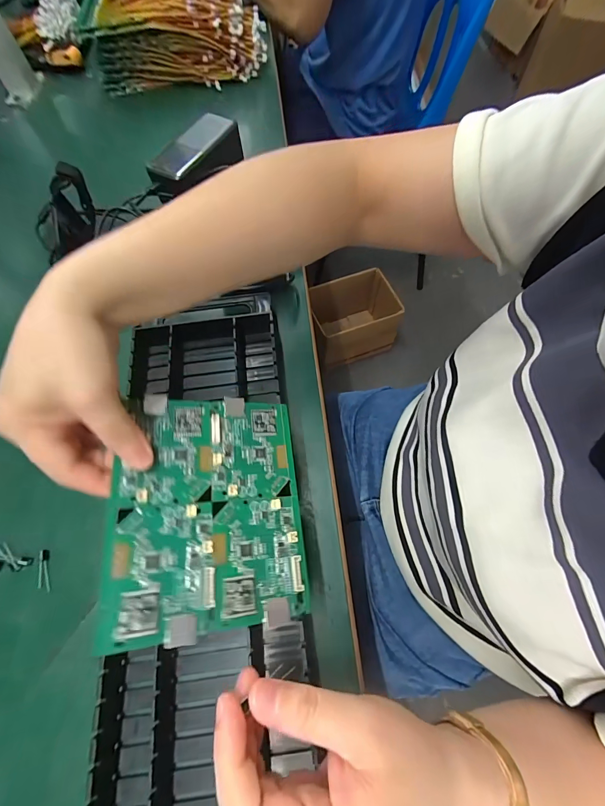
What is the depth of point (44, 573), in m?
0.279
